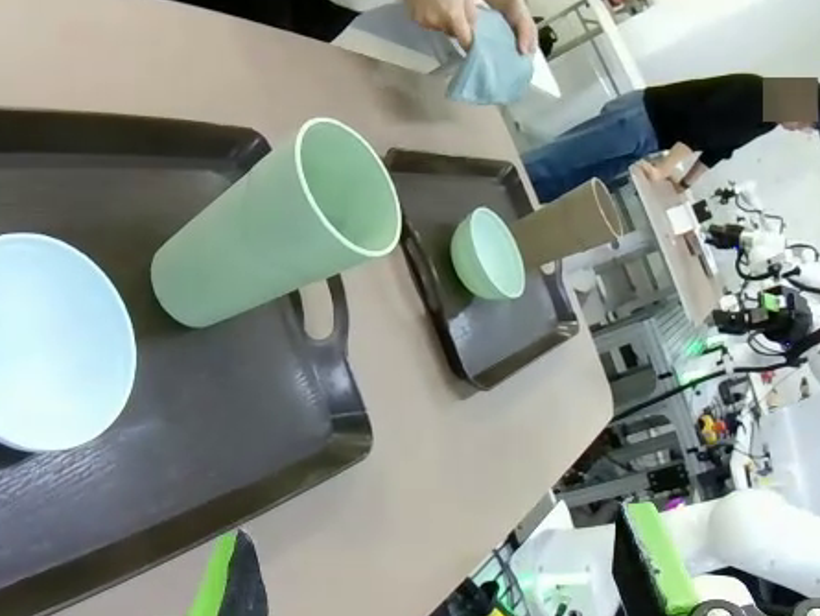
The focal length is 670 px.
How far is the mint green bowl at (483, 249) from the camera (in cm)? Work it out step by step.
Real size ≈ 10.6 cm
Edge pixels: (466, 218), (506, 297)
Size in pixels = √((506 - 466)² + (297 - 218)²) = 89 px
Distance from the camera = focal length × real size / size in pixels = 670 × 10.6 / 89 = 79.8 cm
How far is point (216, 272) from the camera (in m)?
0.41
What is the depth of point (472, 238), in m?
0.77
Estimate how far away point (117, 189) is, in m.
0.45
